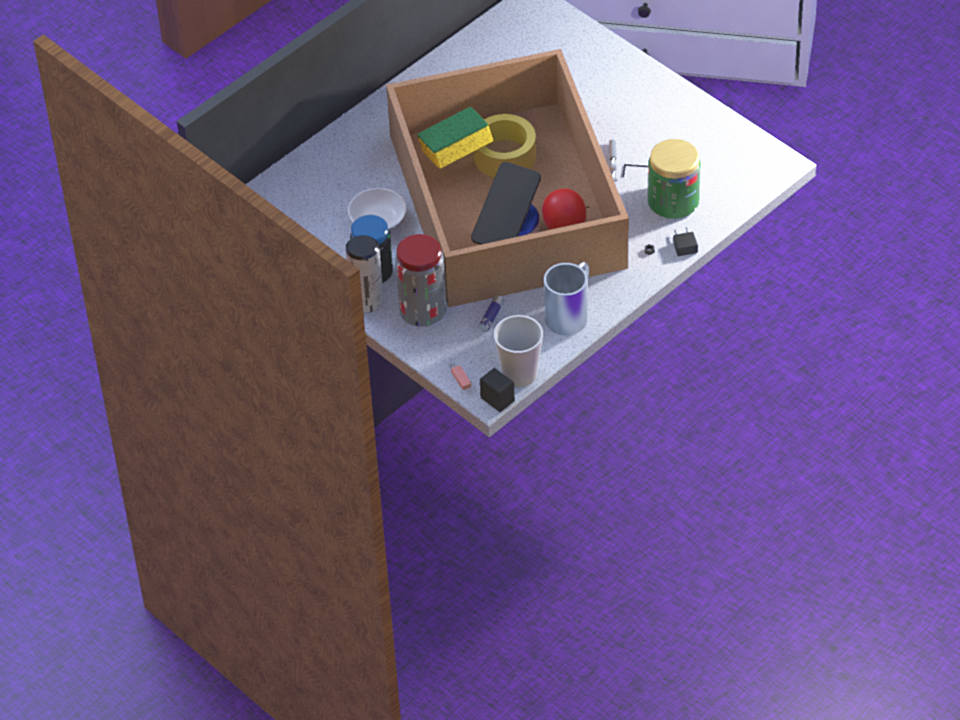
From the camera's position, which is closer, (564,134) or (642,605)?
(564,134)

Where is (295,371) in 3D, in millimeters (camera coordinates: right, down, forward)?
(-272, 17, 4560)

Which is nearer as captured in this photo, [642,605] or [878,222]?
[642,605]

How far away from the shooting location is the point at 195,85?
653.0 cm

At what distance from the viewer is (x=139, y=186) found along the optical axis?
4588 millimetres

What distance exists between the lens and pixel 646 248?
5.017m

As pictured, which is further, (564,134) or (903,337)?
(903,337)

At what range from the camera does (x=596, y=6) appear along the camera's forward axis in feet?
20.927

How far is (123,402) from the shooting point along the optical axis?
5144 millimetres

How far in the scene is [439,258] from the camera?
4837 mm

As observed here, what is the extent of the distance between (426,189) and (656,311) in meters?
1.216

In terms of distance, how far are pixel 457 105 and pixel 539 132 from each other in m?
0.145

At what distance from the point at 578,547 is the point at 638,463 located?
227 mm

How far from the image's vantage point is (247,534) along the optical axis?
5.076m

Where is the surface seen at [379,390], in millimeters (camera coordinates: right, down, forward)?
(-190, 58, 5854)

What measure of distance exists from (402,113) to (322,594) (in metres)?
0.817

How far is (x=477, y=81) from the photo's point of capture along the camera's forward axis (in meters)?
5.150
